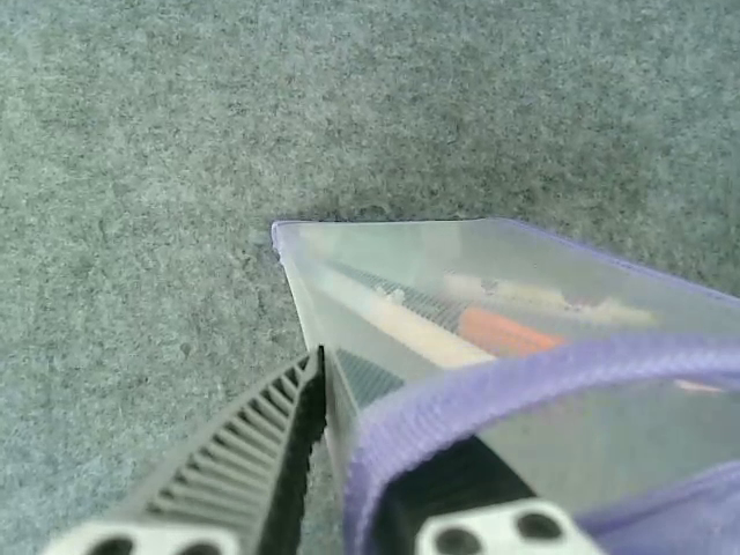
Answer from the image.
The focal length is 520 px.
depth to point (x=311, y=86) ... 29 cm
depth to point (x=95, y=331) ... 27 cm
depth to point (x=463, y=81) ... 30 cm
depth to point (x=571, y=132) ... 30 cm
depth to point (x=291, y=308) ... 28 cm
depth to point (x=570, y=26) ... 31 cm
